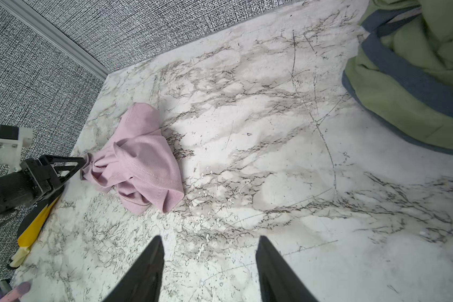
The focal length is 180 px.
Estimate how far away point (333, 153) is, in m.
0.233
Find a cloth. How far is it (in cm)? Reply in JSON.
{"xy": [142, 161], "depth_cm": 31.1}
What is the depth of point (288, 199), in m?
0.240
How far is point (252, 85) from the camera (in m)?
0.342
